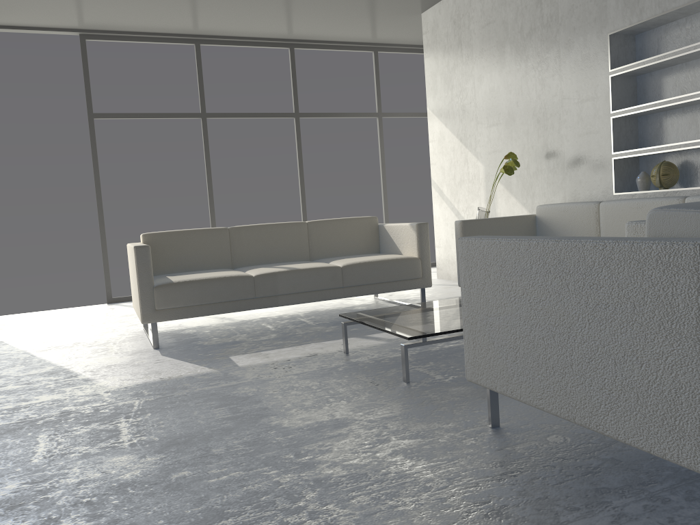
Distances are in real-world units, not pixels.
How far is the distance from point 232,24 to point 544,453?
507 centimetres

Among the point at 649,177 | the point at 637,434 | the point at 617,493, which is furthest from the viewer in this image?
the point at 649,177

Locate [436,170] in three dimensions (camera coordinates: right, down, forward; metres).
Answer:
(0.81, -0.86, 5.70)

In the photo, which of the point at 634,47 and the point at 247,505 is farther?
the point at 634,47

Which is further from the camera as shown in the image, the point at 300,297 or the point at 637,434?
the point at 300,297

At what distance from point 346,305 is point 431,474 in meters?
2.99

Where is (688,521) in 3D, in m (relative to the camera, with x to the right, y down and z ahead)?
(0.70, 0.54, 1.26)

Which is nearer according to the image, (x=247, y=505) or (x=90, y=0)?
(x=247, y=505)

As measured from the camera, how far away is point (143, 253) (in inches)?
133

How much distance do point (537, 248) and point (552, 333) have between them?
21 cm

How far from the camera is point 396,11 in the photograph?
557 cm

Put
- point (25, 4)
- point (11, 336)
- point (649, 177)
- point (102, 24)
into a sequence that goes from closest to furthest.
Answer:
point (649, 177) < point (11, 336) < point (25, 4) < point (102, 24)

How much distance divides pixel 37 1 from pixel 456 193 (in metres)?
3.73

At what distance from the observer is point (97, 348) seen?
3581 millimetres

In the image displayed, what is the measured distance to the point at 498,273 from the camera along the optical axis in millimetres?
1640

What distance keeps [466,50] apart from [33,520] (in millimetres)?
4672

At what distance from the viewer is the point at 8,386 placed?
9.23ft

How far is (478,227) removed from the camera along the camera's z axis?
156 inches

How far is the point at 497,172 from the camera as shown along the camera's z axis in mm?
4849

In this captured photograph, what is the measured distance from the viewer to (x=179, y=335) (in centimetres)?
379

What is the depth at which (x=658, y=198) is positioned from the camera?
3235mm

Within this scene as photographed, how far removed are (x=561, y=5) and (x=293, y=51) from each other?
9.90 feet

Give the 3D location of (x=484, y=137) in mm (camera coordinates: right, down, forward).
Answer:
(1102, -1023, 4973)
